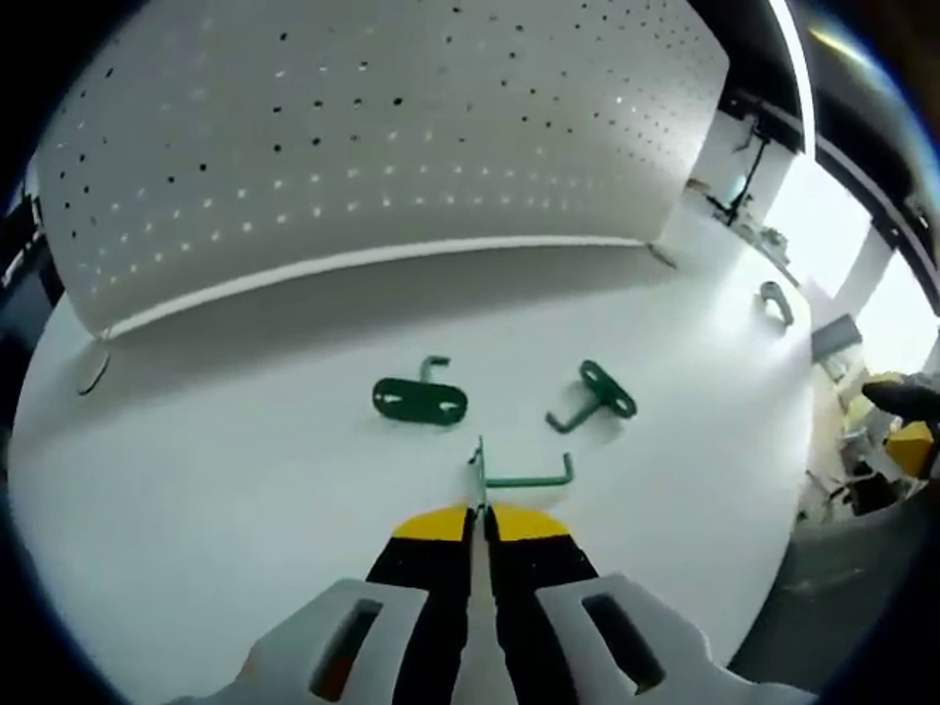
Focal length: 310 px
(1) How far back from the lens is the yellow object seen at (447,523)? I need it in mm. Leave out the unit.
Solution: 90
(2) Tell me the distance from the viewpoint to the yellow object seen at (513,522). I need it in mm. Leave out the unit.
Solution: 89
